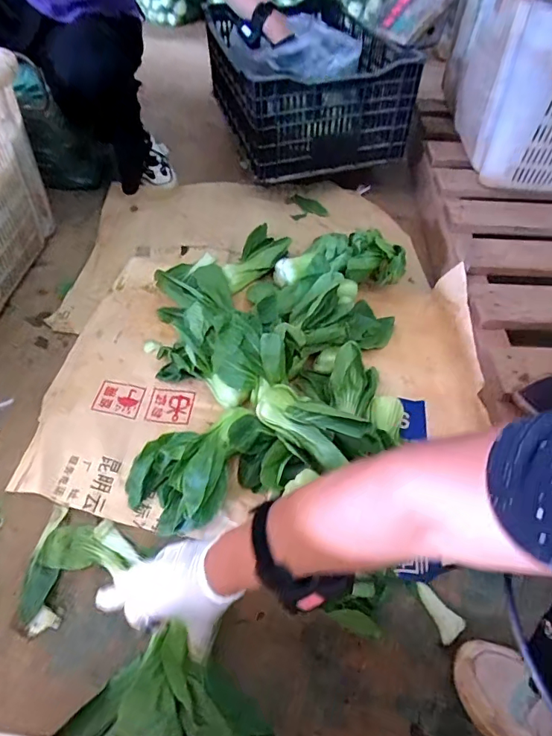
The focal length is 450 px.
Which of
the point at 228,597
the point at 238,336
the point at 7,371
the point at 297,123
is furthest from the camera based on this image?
the point at 297,123

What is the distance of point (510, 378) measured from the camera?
0.679 meters

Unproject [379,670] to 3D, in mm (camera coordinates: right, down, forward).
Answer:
(124, 362, 555)

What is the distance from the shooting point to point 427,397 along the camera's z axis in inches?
31.11

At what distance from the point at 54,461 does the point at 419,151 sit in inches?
39.85

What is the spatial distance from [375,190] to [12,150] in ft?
2.664

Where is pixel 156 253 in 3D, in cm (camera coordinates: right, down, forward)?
(-26.5, -25.4, 97.4)

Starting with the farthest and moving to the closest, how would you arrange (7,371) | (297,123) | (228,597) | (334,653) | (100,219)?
(100,219) > (297,123) > (7,371) > (334,653) > (228,597)

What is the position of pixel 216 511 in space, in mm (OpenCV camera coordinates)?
(-82, 196, 625)

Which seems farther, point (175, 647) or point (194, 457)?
point (194, 457)

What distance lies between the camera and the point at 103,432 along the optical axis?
71.6 cm

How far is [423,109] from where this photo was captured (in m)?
1.132

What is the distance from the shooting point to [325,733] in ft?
1.684

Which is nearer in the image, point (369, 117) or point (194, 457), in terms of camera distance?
point (194, 457)

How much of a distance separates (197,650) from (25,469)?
0.387 meters

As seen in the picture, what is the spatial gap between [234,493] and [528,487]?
48.6 centimetres

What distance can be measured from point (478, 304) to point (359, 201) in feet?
1.653

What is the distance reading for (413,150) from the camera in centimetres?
103.6

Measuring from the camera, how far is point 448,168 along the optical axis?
3.350ft

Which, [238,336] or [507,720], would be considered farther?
[238,336]

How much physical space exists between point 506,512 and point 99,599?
17.48 inches

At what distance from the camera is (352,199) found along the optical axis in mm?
1119

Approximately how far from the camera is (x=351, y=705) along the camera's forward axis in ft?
1.751
